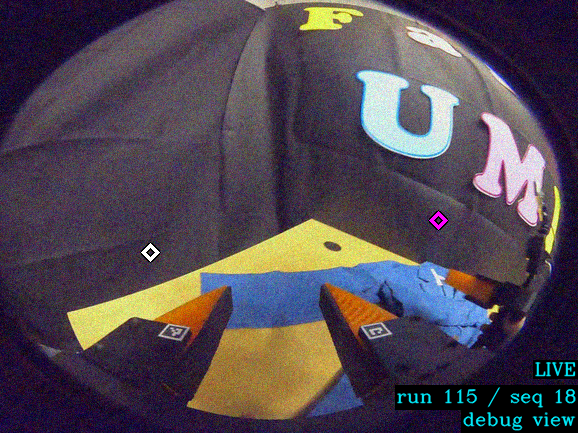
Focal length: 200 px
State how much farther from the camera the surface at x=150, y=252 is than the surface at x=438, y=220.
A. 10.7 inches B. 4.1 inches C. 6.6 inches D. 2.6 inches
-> B
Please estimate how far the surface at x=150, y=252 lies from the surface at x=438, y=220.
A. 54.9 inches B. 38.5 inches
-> B
